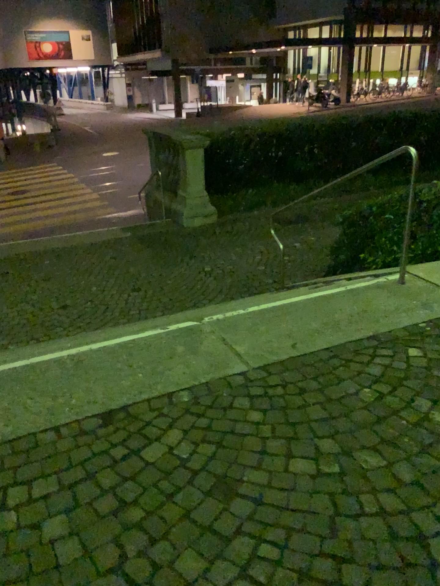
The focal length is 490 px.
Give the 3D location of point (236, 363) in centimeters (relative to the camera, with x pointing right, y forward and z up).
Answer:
(9, 268, -42)

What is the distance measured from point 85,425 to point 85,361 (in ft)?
1.92

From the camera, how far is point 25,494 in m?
1.86

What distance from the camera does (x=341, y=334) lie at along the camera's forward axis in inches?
115

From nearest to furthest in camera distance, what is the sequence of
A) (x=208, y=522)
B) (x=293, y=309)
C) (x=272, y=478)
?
(x=208, y=522)
(x=272, y=478)
(x=293, y=309)

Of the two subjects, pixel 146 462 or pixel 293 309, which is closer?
pixel 146 462

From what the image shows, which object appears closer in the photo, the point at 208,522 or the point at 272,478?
the point at 208,522

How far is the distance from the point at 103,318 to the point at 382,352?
3036 millimetres

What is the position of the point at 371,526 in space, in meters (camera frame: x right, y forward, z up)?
(0.52, 1.67, -0.82)

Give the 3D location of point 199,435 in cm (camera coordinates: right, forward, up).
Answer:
(-9, 214, -65)

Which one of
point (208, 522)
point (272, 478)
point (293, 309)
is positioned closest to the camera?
point (208, 522)

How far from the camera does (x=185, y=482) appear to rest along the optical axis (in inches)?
74.1

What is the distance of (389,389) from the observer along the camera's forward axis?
2.39m

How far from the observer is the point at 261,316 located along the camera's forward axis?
10.5ft

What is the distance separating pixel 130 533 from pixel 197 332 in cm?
146

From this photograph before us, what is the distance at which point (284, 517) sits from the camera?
5.65 feet

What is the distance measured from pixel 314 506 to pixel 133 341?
1.54 m

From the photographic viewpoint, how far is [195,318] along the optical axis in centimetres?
321

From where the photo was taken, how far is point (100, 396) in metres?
2.44

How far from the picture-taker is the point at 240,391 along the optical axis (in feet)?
8.04

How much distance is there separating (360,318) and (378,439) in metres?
1.15

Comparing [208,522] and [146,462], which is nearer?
[208,522]

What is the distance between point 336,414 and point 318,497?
507 mm
